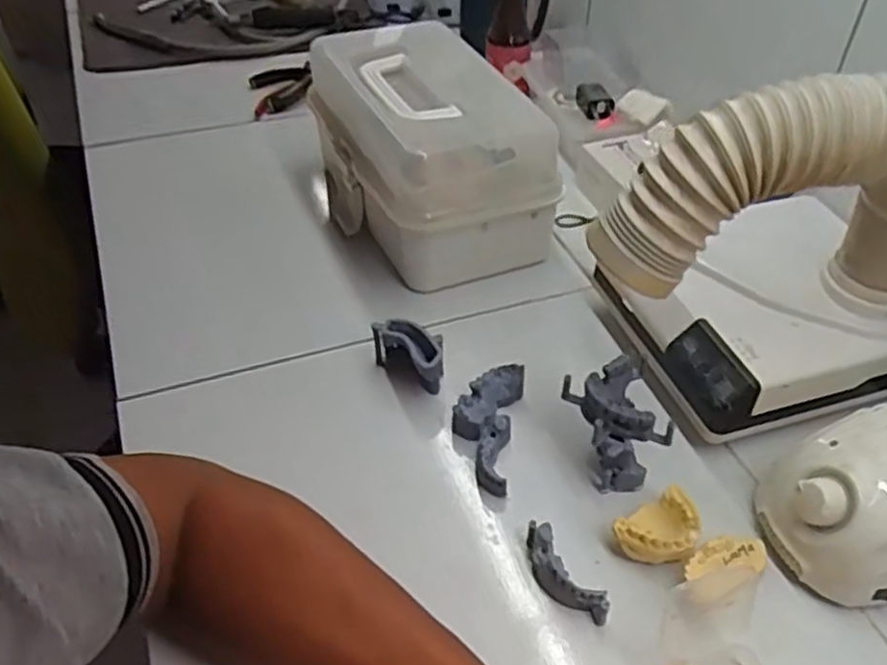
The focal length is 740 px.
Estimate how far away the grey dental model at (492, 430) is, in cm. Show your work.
Edge pixels: (514, 363), (492, 495)
Real size ≈ 9.8 cm
Apparent size = √((514 - 492)² + (495 - 363)²) = 134 px
Distance from the camera = focal length · real size / apparent size = 740 · 9.8 / 134 = 54.1 cm
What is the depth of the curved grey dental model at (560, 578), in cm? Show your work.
Edge pixels: (527, 530), (605, 624)
Real size ≈ 7.6 cm
Apparent size = √((605 - 527)² + (624 - 530)²) = 122 px
Distance from the camera = focal length · real size / apparent size = 740 · 7.6 / 122 = 46.1 cm
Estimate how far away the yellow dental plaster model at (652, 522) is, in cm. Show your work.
Edge pixels: (620, 551), (693, 504)
Real size ≈ 5.6 cm
Apparent size = √((693 - 620)² + (551 - 504)²) = 87 px
Distance from the camera = focal length · real size / apparent size = 740 · 5.6 / 87 = 47.6 cm
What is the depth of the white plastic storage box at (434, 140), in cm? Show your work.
Edge pixels: (431, 21), (431, 292)
Real size ≈ 25.3 cm
Apparent size = 292 - 21 = 271 px
Distance from the camera = focal length · real size / apparent size = 740 · 25.3 / 271 = 69.1 cm
